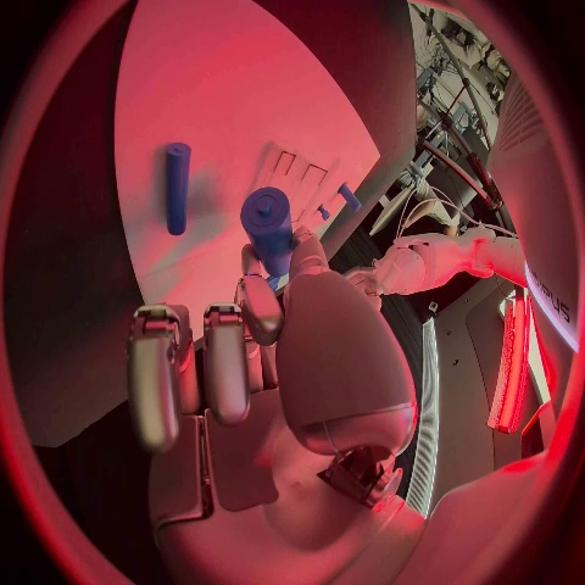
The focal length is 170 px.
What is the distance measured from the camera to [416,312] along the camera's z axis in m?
2.283

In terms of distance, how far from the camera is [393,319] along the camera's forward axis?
1660 millimetres

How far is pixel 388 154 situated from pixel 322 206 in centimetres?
23.2

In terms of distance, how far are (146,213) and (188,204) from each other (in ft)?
0.105

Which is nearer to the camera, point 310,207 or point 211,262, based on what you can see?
point 211,262

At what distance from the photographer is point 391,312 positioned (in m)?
1.698

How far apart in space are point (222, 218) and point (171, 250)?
5.3 cm

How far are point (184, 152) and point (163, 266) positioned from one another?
0.095 m

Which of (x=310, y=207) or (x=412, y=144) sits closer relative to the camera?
(x=310, y=207)

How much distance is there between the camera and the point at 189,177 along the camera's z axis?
9.0cm

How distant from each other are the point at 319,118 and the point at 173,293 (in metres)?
0.216

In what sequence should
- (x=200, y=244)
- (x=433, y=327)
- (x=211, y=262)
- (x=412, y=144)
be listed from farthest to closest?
(x=433, y=327), (x=412, y=144), (x=211, y=262), (x=200, y=244)

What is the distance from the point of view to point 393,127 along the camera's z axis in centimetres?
21.0

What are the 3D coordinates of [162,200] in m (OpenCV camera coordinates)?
(-0.086, -0.050, 0.086)

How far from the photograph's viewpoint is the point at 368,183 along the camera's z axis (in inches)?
13.73

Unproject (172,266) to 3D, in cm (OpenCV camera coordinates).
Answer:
(-11.3, -2.0, 13.6)

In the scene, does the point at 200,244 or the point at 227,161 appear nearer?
the point at 227,161

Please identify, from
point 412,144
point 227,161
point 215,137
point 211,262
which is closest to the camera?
point 215,137

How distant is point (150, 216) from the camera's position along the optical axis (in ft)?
0.281

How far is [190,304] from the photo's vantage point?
21.0cm

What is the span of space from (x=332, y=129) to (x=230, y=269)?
19.4cm

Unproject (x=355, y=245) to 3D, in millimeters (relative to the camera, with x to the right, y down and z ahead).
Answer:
(796, -441, 1825)

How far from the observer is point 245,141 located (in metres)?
0.100
